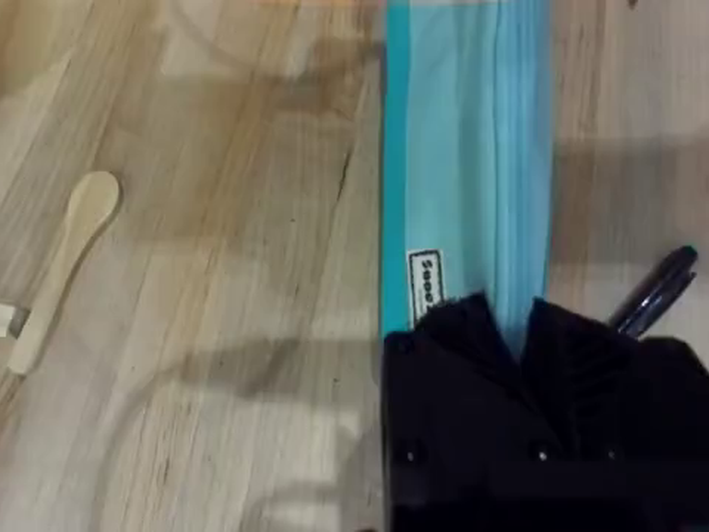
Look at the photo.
Question: Is the surface at x=214, y=127 nearer than 20cm to the camera or not? Answer in JSON.
Answer: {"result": false}

Question: The surface at x=214, y=127 to the surface at x=315, y=452, how far, in cm? Answer in JSON.
Answer: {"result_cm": 18.5}

Question: the camera and the surface at x=629, y=309 more than 17cm apart? Answer in JSON.
Answer: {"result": true}

Question: Compute the depth of the surface at x=248, y=303 in camera coordinates. Use cm. Answer in JSON.
Answer: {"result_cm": 28.1}

Question: Could you estimate how far the surface at x=77, y=294 is from the camera, in cm? Answer in JSON.
Answer: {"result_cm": 28.5}

Question: Please determine how far apart the surface at x=334, y=154 and the surface at x=77, y=294 are. Use cm. Answer in JSON.
Answer: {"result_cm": 15.5}

Question: How far are the surface at x=139, y=80 and the surface at x=248, y=303 from each other, in cm? Answer in JSON.
Answer: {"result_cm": 14.9}

